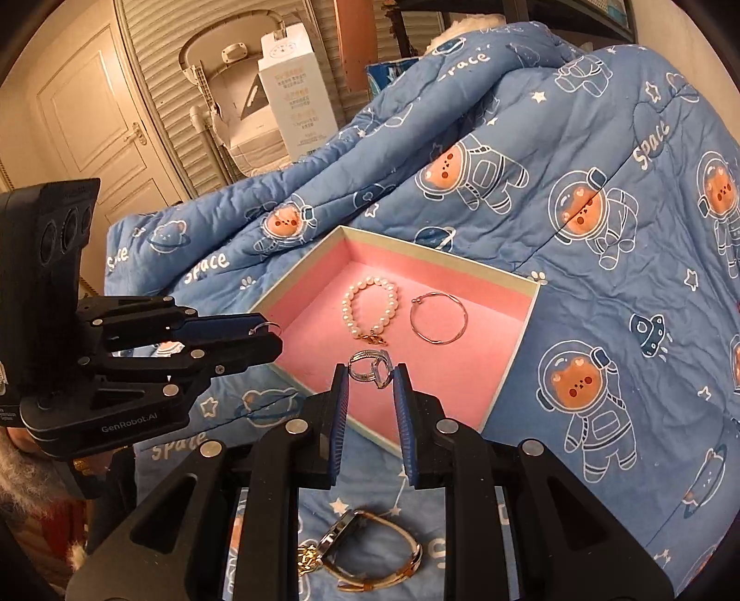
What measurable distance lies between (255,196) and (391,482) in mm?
336

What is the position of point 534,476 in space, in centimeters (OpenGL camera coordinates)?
(4.2, -4.5, -5.2)

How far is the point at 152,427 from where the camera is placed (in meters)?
0.08

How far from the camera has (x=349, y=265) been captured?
1.023 feet

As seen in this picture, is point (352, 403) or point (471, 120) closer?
point (352, 403)

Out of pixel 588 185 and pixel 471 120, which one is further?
pixel 471 120

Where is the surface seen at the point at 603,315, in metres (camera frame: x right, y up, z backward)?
(0.217, -0.015, -0.197)

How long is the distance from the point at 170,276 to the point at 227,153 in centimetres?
102.0

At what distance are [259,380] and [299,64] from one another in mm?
526

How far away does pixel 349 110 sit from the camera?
1074 millimetres

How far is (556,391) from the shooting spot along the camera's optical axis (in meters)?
0.17

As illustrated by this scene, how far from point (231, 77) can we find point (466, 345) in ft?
4.58

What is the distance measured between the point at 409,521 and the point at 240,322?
0.16 meters

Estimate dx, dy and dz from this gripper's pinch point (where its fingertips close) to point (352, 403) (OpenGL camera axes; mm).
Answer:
(-14, -44, -79)

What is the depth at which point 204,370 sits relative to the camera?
112 millimetres

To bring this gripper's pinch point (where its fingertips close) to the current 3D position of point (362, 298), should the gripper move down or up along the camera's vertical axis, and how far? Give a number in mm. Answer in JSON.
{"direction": "up", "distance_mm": 36}

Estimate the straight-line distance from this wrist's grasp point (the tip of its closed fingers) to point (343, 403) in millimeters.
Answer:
32

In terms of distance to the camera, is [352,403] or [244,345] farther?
[352,403]

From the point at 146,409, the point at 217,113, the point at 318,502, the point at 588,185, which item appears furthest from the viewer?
the point at 217,113

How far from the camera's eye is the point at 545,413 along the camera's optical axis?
0.16m

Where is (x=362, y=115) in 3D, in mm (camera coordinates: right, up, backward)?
(-10, 273, -362)

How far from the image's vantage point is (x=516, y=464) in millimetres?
61

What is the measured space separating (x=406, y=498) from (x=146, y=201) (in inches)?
89.53

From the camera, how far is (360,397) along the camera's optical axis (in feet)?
0.69

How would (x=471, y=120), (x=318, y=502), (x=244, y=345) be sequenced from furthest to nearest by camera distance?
(x=471, y=120)
(x=318, y=502)
(x=244, y=345)

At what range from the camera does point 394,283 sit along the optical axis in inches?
10.99

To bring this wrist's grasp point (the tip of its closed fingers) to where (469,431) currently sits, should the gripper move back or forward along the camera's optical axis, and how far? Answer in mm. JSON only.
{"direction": "back", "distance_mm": 54}
